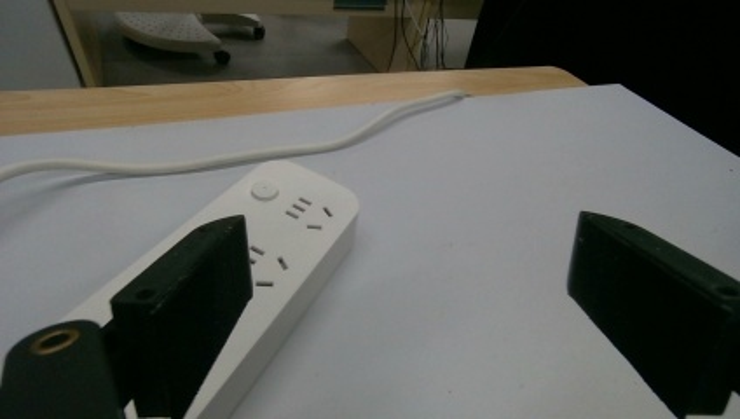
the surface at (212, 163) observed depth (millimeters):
258
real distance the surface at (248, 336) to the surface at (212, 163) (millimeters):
146
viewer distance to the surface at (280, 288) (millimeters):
171
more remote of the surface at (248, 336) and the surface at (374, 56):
surface at (374, 56)
